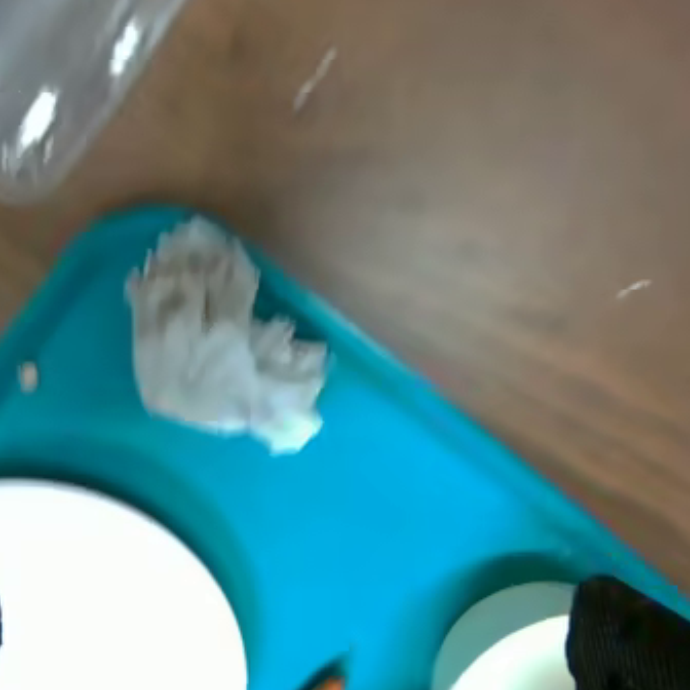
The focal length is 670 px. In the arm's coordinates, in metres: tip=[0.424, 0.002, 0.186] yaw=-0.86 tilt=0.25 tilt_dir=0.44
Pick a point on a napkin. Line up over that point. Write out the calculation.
Napkin: pixel (222, 354)
Where the gripper would land: (254, 363)
Offset right in the picture ≈ -0.012 m
Offset up in the picture ≈ 0.004 m
Picture right, in the arm's axes = (cos(yaw), sin(yaw)) = (cos(-0.86), sin(-0.86)) = (0.652, -0.758)
Picture up, in the arm's axes = (-sin(yaw), cos(yaw)) = (0.758, 0.652)
Move = offset right × picture right + offset up × picture up = -0.012 × (0.652, -0.758) + 0.004 × (0.758, 0.652) = (-0.005, 0.012) m
Target = tip + move = (0.424, 0.002) + (-0.005, 0.012) = (0.419, 0.014) m
Length of the move = √((-0.005)² + 0.012²) = 0.013 m
Lined up to begin with (within 0.02 m)? 0.013 < 0.02, so yes
